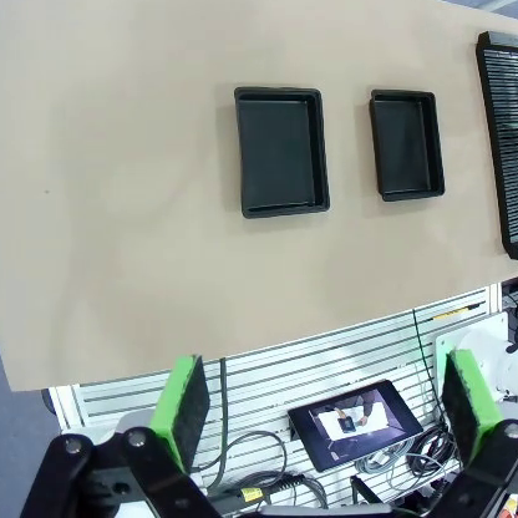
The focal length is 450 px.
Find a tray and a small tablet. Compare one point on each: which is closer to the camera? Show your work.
Tray: pixel (279, 120), depth ≈ 67.9 cm
Small tablet: pixel (345, 427), depth ≈ 83.3 cm
Compare the depths: 67.9 < 83.3
Closer: tray
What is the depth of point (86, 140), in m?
0.550
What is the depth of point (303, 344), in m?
0.858
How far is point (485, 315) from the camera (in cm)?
107.8
